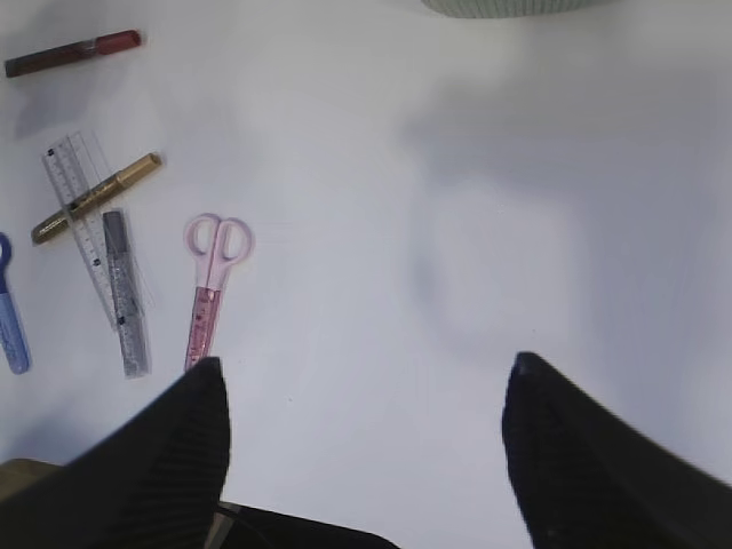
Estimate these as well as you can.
If an object at the centre and the pink scissors seen at (207, 292) were listed from left to right, would the pink scissors seen at (207, 292) be listed after or before the centre object?
=> Before.
Is it false or true that the ruler seen at (73, 184) lies on the side of the pink scissors seen at (207, 292) opposite the left?
=> False.
Which direction, left or right, would a camera pan that heads away from the ruler seen at (73, 184)?
=> Right.
